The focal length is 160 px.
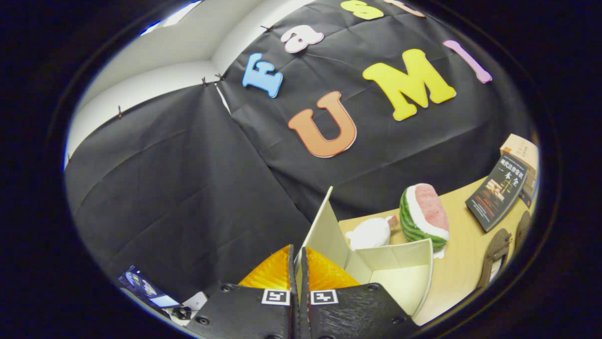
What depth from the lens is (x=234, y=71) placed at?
2.838 ft

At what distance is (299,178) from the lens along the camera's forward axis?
917 mm

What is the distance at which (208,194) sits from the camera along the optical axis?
0.73 meters

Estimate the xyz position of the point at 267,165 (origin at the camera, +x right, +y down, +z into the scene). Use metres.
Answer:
(-0.207, -0.029, 0.984)

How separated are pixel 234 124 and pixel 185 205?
64.4 centimetres

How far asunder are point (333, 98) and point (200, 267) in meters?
1.20

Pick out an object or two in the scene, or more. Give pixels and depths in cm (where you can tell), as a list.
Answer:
- pale wooden table (459, 273)
- open off-white cardboard storage box (403, 277): 27.0 cm

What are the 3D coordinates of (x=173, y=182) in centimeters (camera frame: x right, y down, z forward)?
(-66.7, 7.1, 63.2)

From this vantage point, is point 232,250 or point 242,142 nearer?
point 232,250

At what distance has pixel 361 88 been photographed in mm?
587

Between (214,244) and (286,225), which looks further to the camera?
(286,225)

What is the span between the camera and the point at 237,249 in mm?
716

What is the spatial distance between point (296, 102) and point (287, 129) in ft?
0.60

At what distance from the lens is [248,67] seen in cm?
79.3

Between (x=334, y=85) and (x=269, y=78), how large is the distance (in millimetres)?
395

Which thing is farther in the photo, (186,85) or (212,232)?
(186,85)

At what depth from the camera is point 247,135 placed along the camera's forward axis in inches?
38.12

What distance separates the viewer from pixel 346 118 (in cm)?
68.4
